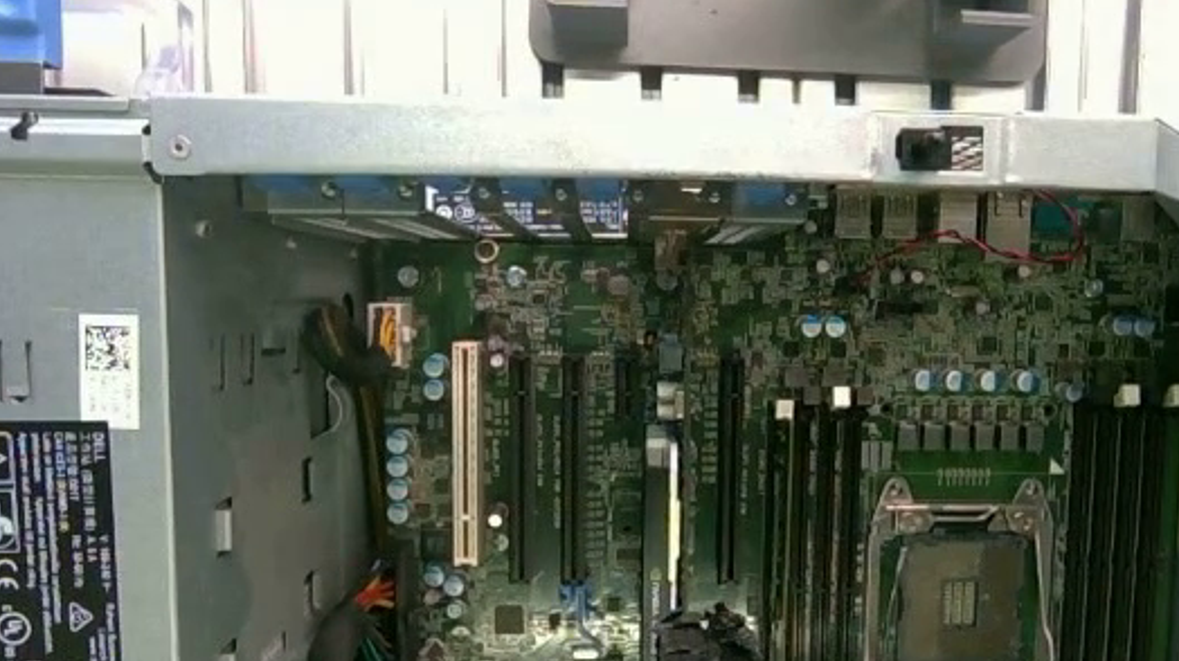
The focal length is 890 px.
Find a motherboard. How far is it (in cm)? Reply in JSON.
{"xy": [876, 441], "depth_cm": 35.4}
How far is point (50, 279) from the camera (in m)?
0.195
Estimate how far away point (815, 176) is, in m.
0.196
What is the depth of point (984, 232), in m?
0.320
